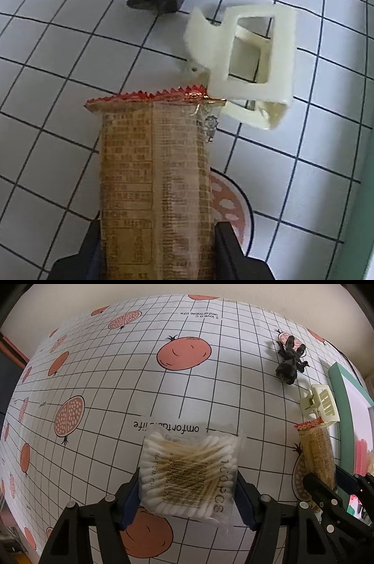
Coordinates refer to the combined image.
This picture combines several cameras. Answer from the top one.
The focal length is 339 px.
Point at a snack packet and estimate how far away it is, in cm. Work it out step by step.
Location: (156, 210)
Edges: (100, 219), (212, 214)
Span in the image = √((212 - 100)² + (219 - 214)²) = 112 px
Actual span ≈ 3.7 cm
Distance from the camera = focal length × actual span / span in the image = 339 × 3.7 / 112 = 11.2 cm
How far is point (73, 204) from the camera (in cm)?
14.3
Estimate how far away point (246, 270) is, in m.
0.086
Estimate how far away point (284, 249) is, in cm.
12.9
